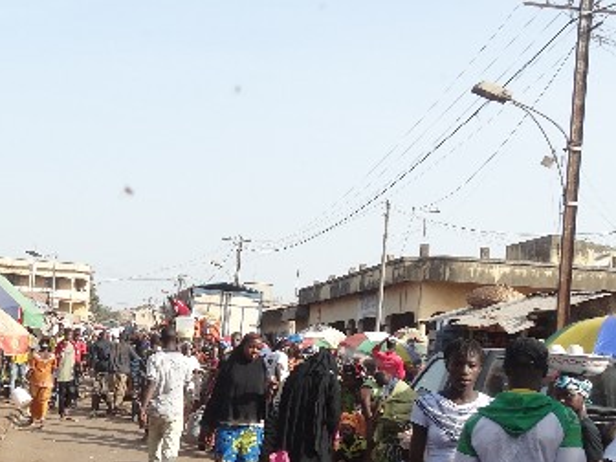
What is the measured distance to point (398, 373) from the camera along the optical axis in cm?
1110

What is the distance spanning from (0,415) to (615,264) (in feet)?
97.4

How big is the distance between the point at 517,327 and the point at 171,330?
14.9m

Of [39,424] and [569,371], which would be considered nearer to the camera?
[569,371]

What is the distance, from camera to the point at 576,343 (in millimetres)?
13770

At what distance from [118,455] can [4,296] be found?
391 centimetres

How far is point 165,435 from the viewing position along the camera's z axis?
11322mm

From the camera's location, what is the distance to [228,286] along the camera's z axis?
40496 mm

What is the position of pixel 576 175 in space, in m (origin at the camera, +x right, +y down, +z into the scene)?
(4.71, -0.93, 20.12)

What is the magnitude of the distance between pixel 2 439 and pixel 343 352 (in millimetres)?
6650

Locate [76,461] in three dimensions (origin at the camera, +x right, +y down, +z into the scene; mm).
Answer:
(-3499, 3479, 15718)

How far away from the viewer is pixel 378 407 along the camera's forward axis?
1099 cm

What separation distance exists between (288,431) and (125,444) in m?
9.01

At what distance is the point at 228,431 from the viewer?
10250mm

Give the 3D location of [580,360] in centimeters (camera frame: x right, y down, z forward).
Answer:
(288, 140, 1182)

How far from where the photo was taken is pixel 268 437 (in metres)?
11.0

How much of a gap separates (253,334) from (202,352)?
61.2ft

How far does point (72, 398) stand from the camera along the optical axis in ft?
85.5

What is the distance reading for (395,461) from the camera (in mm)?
9999
